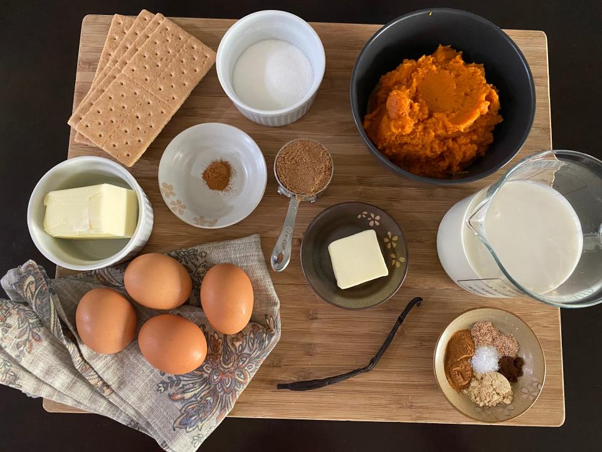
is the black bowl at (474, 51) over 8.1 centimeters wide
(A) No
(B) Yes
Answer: (B)
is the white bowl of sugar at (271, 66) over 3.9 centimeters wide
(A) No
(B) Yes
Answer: (B)
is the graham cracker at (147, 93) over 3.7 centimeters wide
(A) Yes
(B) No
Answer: (A)
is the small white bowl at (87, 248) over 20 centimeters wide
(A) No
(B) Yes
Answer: (A)
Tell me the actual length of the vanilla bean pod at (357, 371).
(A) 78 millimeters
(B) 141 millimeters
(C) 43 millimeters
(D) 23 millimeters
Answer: (B)
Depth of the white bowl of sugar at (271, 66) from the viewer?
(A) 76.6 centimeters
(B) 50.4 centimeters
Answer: (B)
